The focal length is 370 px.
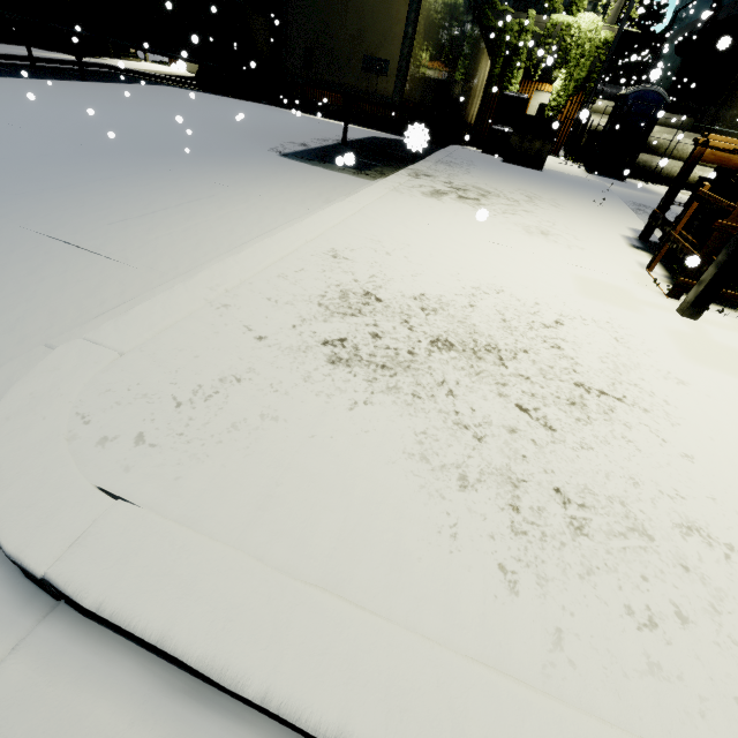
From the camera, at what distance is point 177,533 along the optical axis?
1.47m

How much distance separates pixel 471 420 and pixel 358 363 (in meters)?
0.83

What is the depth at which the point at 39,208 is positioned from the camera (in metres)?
4.27

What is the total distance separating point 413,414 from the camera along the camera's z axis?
2268 millimetres

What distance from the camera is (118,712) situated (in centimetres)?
122

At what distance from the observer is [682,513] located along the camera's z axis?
2.01 m

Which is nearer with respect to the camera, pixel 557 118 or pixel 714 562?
pixel 714 562

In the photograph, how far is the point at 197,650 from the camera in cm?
120

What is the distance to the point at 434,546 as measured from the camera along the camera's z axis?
1.64 meters

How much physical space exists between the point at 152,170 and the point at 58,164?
1.25m

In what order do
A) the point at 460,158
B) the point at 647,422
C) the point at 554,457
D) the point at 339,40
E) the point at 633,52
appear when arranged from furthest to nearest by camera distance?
the point at 633,52 > the point at 460,158 > the point at 339,40 > the point at 647,422 > the point at 554,457

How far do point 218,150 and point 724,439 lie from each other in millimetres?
9465

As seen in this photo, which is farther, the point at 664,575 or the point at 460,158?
the point at 460,158

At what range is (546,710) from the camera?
4.00 feet

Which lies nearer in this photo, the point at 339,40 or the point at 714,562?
the point at 714,562

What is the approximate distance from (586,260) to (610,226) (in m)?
2.90

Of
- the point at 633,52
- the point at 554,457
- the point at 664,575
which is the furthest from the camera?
the point at 633,52

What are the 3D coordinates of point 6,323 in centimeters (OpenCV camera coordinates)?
(-264, -33, 269)

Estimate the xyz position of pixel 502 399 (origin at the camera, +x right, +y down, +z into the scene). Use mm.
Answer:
(906, 208, 2510)

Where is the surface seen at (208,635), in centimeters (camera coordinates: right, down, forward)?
(-54, 89, 123)

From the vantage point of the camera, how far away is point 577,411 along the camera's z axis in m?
2.55

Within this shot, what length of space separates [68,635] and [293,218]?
16.9 ft

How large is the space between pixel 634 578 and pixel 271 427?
1.88 metres
